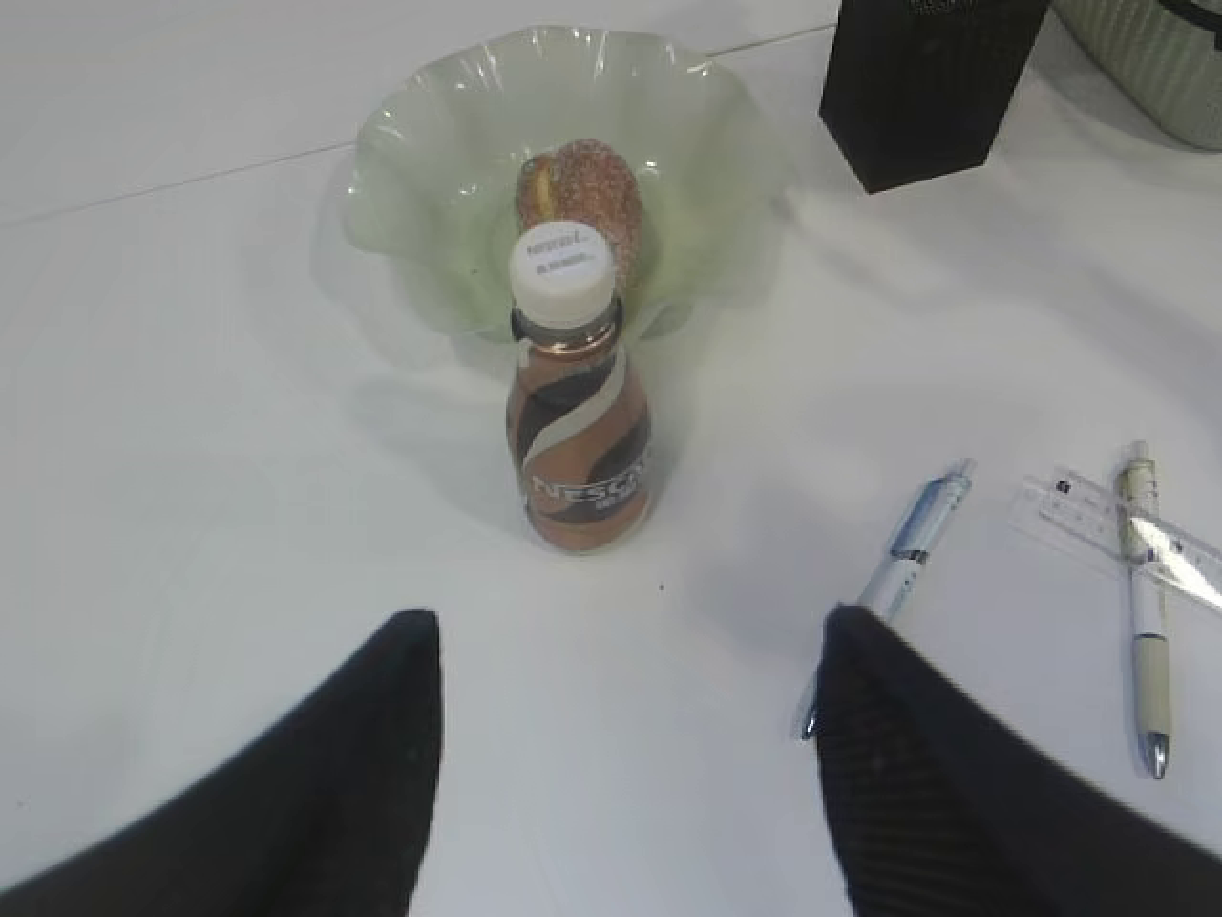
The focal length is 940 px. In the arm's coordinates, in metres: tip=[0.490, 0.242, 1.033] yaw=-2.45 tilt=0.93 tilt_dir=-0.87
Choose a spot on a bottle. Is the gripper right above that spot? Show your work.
Bottle: at (579, 411)
Where the gripper would land: (623, 900)
Gap right in the image ≈ -0.017 m
Gap up in the image ≈ 0.138 m
Image right, in the arm's axes = (cos(yaw), sin(yaw)) = (cos(-2.45), sin(-2.45)) = (-0.770, -0.638)
Image up, in the arm's axes = (-sin(yaw), cos(yaw)) = (0.638, -0.770)
Move = gap right × image right + gap up × image up = -0.017 × (-0.770, -0.638) + 0.138 × (0.638, -0.770) = (0.101, -0.095) m
Goal = tip + move = (0.490, 0.242) + (0.101, -0.095) = (0.591, 0.147) m
Length of the move = √(0.101² + (-0.095)²) = 0.139 m
Lined up (within 0.02 m)? 0.139 ≥ 0.02, so no
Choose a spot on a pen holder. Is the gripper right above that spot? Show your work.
Pen holder: at (923, 71)
Where the gripper would land: (623, 900)
Gap right in the image ≈ 0.140 m
Gap up in the image ≈ 0.350 m
Image right, in the arm's axes = (cos(yaw), sin(yaw)) = (cos(-2.45), sin(-2.45)) = (-0.770, -0.638)
Image up, in the arm's axes = (-sin(yaw), cos(yaw)) = (0.638, -0.770)
Move = gap right × image right + gap up × image up = 0.140 × (-0.770, -0.638) + 0.350 × (0.638, -0.770) = (0.115, -0.359) m
Goal = tip + move = (0.490, 0.242) + (0.115, -0.359) = (0.605, -0.117) m
Length of the move = √(0.115² + (-0.359)²) = 0.377 m
Lined up (within 0.02 m)? 0.377 ≥ 0.02, so no
